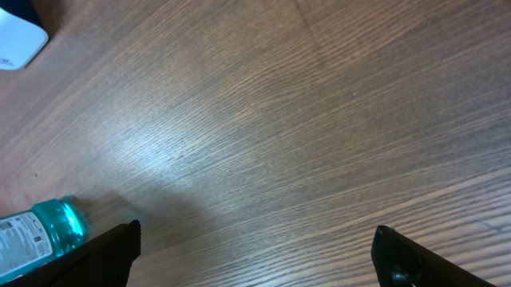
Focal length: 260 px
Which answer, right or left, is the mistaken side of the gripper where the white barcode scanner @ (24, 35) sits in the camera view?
Right.
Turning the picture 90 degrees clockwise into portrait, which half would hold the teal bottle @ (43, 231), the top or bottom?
Top.
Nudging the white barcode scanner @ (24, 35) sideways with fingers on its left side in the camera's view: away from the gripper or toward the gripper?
Toward the gripper.
